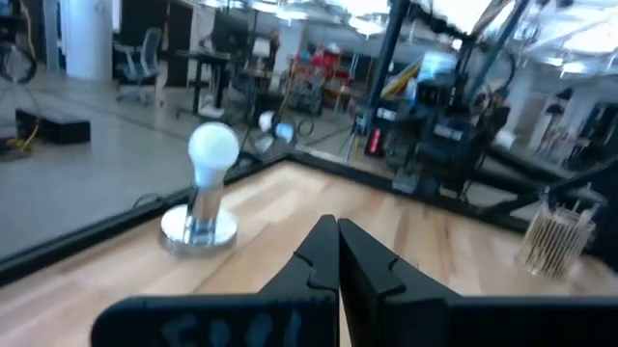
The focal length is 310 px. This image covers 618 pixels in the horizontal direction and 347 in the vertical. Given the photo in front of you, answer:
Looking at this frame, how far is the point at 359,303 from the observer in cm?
7.5

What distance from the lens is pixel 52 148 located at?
201.9 centimetres

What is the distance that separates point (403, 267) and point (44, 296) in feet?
0.990

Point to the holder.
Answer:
(553, 248)

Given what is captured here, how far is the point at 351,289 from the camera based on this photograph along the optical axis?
0.266 ft

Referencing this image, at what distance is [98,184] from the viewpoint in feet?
5.745

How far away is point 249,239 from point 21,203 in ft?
5.727

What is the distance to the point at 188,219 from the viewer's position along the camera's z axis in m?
0.368

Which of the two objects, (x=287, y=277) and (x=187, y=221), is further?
(x=187, y=221)

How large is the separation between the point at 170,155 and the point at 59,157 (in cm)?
64.3

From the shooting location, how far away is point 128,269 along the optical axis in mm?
287

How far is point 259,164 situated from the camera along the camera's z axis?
21.56 inches

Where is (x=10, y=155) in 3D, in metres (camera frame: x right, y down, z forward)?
(-1.799, -0.124, 1.847)

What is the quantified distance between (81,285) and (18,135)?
251.6 centimetres

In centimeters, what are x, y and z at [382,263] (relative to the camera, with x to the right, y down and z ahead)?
(1.6, 2.0, 7.2)

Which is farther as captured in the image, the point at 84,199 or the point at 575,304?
the point at 84,199

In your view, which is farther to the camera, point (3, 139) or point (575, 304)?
point (3, 139)

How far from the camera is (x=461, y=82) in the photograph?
53.8 cm
